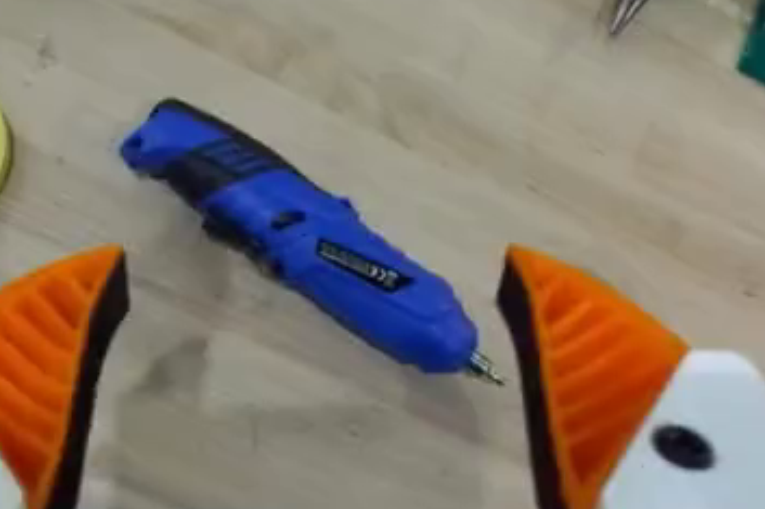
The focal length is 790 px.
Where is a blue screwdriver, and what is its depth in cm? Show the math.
Pixel: (295, 226)
Endpoints: (296, 288), (352, 206)
Size in the image = sqrt((352 - 296)^2 + (288 - 206)^2) = 99 px
Actual size ≈ 5.0 cm
Depth = focal length * actual size / size in the image = 790 * 5.0 / 99 = 39.9 cm
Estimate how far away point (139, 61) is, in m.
0.435
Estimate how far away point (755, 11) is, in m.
0.515
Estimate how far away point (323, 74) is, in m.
0.453
